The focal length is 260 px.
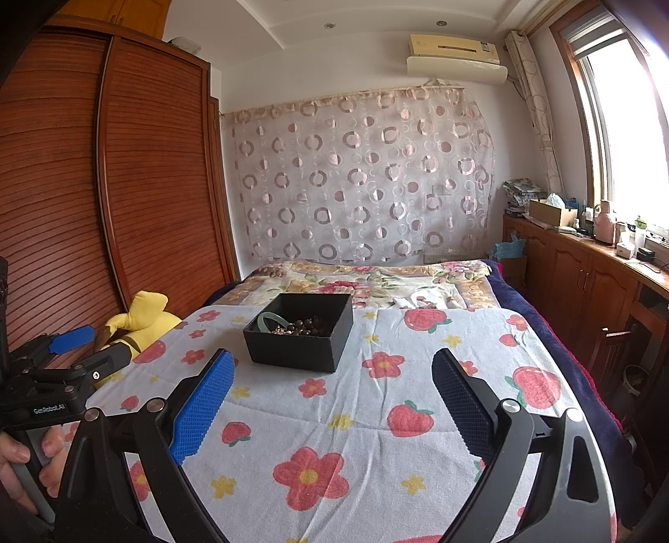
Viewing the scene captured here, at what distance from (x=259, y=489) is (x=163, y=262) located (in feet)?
3.484

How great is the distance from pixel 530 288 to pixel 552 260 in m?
0.328

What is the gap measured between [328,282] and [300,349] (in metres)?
1.052

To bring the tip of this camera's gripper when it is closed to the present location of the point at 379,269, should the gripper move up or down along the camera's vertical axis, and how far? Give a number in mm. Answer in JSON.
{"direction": "up", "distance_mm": 110}

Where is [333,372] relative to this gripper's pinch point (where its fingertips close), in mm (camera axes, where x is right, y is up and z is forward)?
(-1, -83, 194)

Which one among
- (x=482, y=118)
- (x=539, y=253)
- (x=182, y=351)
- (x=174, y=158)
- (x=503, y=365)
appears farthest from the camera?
(x=482, y=118)

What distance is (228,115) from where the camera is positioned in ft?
6.352

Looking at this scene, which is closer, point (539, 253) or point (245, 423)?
point (245, 423)

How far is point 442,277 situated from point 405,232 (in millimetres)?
915

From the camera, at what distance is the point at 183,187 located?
3.410 feet

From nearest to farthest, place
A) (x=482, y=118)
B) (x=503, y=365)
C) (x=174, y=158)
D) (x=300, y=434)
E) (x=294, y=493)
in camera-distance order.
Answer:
(x=294, y=493)
(x=300, y=434)
(x=503, y=365)
(x=174, y=158)
(x=482, y=118)

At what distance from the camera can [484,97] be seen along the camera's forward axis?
1.492m

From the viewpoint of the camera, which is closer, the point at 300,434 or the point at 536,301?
the point at 300,434

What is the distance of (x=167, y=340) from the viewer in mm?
425

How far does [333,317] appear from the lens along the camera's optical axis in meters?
0.419

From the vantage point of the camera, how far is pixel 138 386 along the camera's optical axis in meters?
0.292

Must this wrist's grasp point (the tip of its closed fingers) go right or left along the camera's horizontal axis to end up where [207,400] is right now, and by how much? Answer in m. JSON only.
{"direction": "left", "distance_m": 0.050}

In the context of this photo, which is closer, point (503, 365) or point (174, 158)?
point (503, 365)

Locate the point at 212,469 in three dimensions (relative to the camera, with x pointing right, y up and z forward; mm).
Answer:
(-120, -186, 183)

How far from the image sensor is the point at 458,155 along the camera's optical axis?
173.9 cm

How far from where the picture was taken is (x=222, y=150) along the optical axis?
206.6 cm

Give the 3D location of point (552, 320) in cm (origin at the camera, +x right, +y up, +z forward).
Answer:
(137.3, -24.2, 116.3)

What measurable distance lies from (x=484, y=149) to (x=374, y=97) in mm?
1009

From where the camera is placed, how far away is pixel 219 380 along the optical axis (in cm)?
9.6

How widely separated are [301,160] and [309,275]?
1.160 metres

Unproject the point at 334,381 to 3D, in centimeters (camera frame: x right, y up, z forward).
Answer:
(0.1, -12.5, 30.6)

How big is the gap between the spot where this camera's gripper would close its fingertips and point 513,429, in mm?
93
